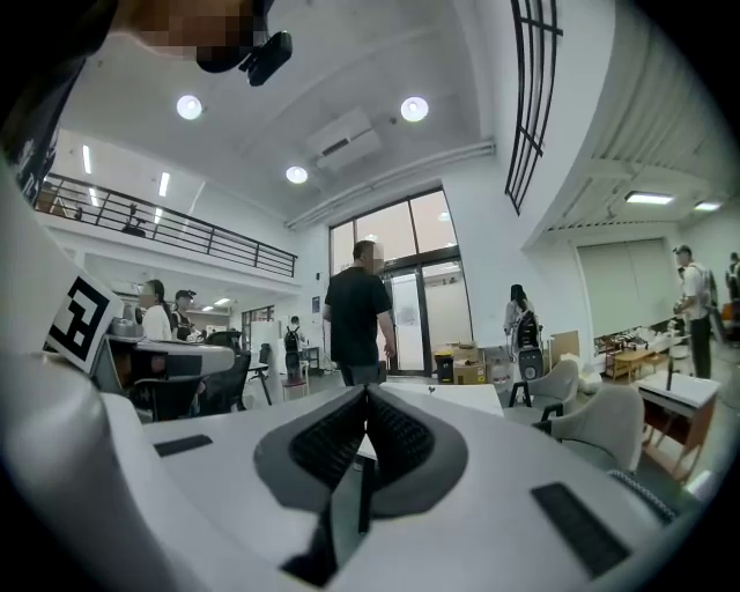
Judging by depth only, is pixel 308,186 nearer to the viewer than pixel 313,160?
no
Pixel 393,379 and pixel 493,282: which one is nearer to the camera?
pixel 493,282
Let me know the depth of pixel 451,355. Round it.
Roughly 2.9 meters.
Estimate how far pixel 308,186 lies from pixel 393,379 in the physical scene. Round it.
It's about 5.7 meters.
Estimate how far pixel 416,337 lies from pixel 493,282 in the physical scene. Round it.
Approximately 1.9 meters.
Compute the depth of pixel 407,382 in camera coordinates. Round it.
3.2 meters.
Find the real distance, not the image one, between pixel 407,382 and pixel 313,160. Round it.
Looks like 5.7 meters.
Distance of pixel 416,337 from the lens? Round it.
The depth is 3.6 meters.
